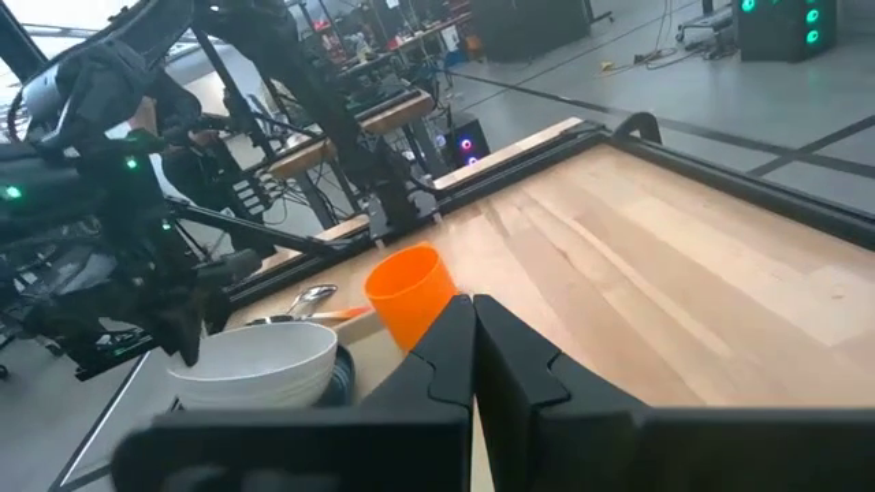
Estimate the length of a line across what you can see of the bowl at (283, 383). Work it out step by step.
Physical size ~ 15.8 cm
Opposite edges: (170, 364), (334, 364)
Apparent size = 334 - 170 = 164 px
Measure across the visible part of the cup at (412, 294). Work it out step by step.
Physical size ~ 7.9 cm
Opposite edges: (380, 316), (447, 271)
Apparent size = sqrt((447 - 380)**2 + (316 - 271)**2) = 81 px
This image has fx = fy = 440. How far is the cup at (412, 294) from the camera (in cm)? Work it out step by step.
Distance from the camera = focal length * physical size / apparent size = 440 * 7.9 / 81 = 42.9 cm
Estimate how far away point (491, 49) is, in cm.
549.8
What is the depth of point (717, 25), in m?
3.862
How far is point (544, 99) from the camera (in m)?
4.490
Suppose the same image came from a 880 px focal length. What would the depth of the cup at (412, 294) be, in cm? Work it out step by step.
Distance from the camera = focal length * physical size / apparent size = 880 * 7.9 / 81 = 85.8 cm
